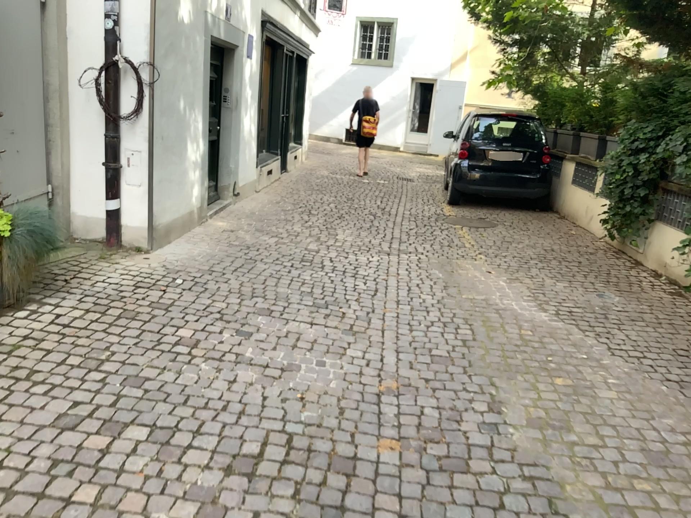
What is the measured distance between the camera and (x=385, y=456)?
243cm

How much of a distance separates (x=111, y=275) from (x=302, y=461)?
2.48 meters

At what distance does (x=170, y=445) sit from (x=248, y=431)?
12.9 inches

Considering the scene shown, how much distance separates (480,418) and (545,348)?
1133 millimetres

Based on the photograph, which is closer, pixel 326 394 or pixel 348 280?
pixel 326 394

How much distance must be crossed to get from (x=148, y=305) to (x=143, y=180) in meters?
1.41

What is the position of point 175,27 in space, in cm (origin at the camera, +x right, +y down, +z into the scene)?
(-133, -188, 466)

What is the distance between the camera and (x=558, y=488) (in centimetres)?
230

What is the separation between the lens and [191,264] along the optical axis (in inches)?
182

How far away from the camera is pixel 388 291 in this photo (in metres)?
4.66

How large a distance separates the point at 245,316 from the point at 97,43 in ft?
8.42

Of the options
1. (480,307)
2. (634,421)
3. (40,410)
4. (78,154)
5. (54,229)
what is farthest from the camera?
(78,154)

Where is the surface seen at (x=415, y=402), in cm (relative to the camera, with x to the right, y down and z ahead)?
(38, 72, 290)

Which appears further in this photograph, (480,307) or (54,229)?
(480,307)

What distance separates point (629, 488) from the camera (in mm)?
2328

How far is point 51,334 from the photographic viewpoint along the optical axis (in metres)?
3.12

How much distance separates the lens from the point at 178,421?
8.18 ft

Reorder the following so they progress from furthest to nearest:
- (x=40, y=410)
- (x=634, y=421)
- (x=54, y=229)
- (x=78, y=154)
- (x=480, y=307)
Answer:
(x=78, y=154)
(x=480, y=307)
(x=54, y=229)
(x=634, y=421)
(x=40, y=410)

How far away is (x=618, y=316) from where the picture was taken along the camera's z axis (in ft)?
14.6

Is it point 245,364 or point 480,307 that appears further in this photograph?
point 480,307

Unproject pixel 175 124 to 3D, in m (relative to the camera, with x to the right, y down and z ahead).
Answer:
(-1.42, -1.16, 4.98)

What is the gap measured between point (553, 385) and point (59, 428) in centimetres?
245

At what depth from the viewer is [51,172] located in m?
4.52
